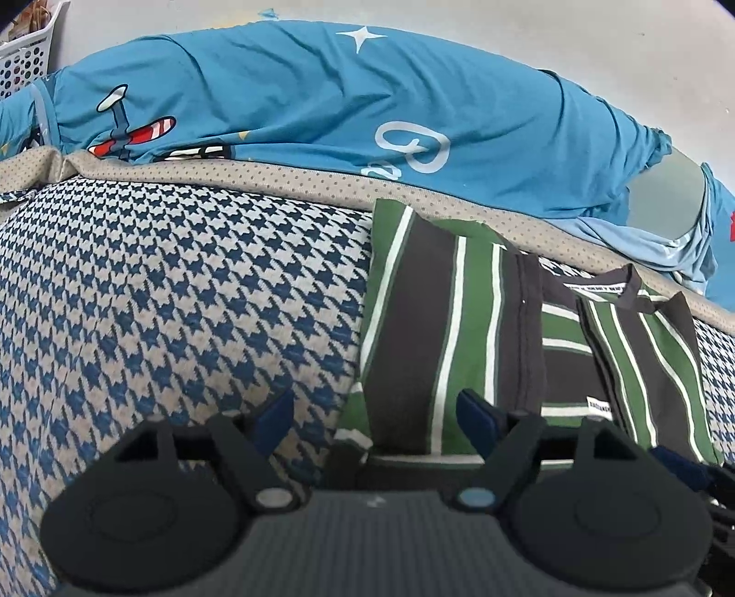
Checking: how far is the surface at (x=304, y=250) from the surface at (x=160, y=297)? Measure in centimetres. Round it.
About 12cm.

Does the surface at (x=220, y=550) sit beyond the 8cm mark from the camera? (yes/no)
No.

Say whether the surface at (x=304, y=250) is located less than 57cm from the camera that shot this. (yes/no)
Yes.

